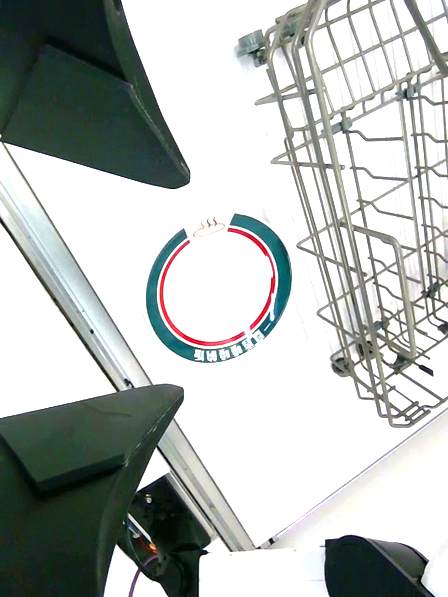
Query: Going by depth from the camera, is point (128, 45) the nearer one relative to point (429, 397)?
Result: yes
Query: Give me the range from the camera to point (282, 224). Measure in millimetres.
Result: 481 mm
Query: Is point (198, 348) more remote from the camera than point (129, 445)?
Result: yes
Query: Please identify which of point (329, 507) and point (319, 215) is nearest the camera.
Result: point (319, 215)
